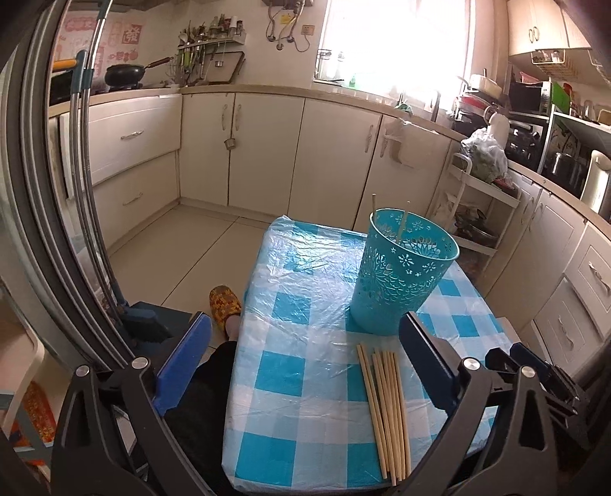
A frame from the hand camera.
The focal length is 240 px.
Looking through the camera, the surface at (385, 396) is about 23.7 centimetres away.
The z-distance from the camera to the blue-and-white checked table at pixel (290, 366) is 26.6 centimetres.
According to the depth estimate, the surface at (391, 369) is 27.6 centimetres from the camera.
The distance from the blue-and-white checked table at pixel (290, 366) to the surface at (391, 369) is 13.9 centimetres.
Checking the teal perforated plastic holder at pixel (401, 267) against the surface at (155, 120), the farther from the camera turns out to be the surface at (155, 120).
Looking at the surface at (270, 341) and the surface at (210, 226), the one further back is the surface at (210, 226).
